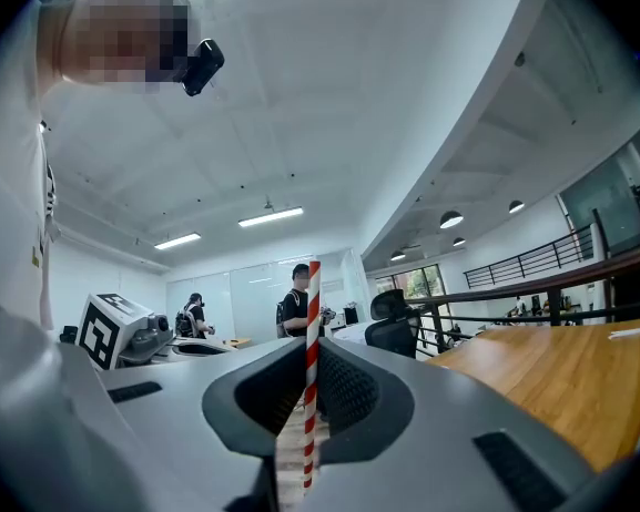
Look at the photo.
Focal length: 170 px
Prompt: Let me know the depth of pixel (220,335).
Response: 367.0 centimeters

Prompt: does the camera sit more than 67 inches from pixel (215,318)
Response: Yep

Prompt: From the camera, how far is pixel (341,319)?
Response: 411.5 centimeters

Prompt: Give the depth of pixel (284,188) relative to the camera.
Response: 349.4 centimeters

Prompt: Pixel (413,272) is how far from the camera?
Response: 673.7 centimeters

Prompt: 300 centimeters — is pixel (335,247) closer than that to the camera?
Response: Nope

